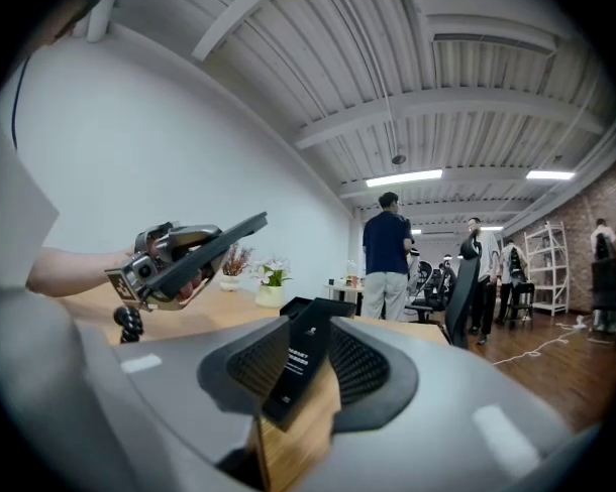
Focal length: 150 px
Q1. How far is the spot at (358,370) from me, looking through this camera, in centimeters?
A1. 7.2 cm

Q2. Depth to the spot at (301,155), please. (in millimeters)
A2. 2199 mm

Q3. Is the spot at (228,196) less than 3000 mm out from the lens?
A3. yes

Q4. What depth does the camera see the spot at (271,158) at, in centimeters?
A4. 181.8 cm

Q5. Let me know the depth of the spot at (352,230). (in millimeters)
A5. 4358 mm

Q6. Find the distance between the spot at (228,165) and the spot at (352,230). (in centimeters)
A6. 370.7 cm

